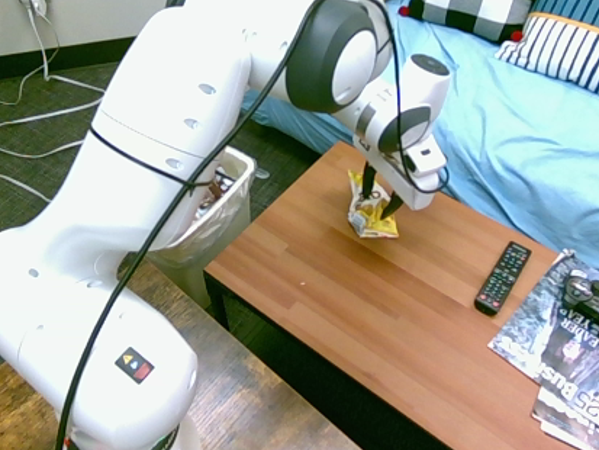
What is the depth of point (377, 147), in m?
0.880
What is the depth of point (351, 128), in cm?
90.1
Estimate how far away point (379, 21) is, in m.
0.592
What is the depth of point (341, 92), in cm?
48.3
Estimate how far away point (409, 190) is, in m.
1.001
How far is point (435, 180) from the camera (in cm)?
98.1
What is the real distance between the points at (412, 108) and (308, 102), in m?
0.406
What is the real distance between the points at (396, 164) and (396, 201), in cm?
7.6
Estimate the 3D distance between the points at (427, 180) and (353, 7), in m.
0.530
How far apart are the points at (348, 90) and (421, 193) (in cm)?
53.2
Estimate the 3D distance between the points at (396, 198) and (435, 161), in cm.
12.1
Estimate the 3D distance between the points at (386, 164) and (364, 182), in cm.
10.0
